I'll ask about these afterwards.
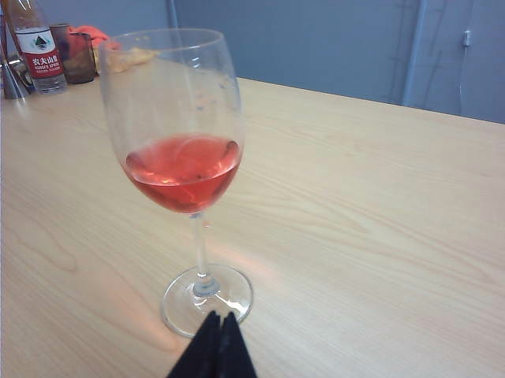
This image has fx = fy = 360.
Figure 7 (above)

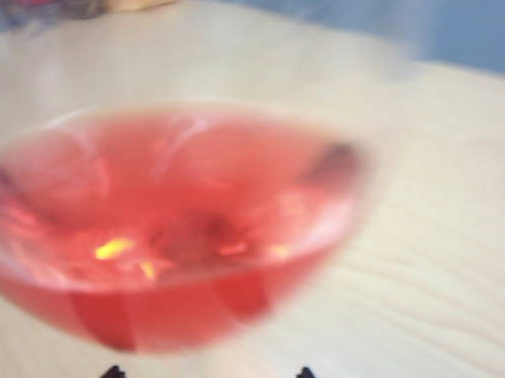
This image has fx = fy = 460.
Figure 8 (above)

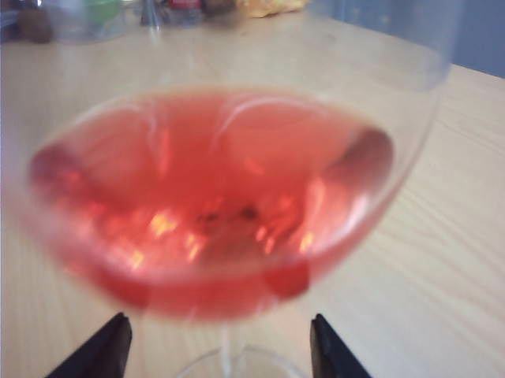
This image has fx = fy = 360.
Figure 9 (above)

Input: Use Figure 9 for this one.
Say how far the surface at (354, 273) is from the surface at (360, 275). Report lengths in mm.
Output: 4 mm
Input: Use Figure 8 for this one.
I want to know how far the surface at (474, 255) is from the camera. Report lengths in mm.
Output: 264 mm
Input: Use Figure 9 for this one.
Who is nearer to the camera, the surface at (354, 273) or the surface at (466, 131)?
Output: the surface at (354, 273)
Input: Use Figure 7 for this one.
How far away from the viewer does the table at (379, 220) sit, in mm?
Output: 386 mm
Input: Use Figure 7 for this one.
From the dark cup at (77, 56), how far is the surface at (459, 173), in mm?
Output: 880 mm
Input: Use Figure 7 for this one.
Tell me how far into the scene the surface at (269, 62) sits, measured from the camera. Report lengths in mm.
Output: 2161 mm
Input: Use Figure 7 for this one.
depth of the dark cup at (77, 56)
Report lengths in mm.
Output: 894 mm
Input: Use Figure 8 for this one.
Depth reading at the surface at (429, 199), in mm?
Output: 317 mm
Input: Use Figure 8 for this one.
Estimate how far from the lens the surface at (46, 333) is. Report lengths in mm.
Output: 223 mm
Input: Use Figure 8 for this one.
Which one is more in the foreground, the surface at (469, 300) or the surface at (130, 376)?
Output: the surface at (130, 376)
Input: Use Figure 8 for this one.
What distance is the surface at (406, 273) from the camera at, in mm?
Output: 253 mm
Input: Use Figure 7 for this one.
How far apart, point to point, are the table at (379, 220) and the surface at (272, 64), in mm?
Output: 1932 mm
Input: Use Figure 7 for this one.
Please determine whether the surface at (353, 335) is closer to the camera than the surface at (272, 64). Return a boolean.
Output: true
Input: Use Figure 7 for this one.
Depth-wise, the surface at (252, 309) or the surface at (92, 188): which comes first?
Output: the surface at (252, 309)
